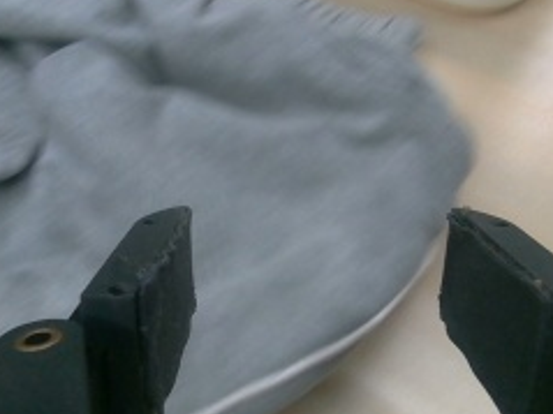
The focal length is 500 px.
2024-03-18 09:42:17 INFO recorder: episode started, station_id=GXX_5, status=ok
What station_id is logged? GXX_5
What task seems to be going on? Handling or folding cloth
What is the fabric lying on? The fabric is lying on a pale, light-coloured surface.
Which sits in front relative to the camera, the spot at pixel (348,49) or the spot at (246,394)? spot at (246,394)
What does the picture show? A wrist camera view shows two dark gripper fingers above a rumpled grey-blue piece of fabric on a pale beige surface.
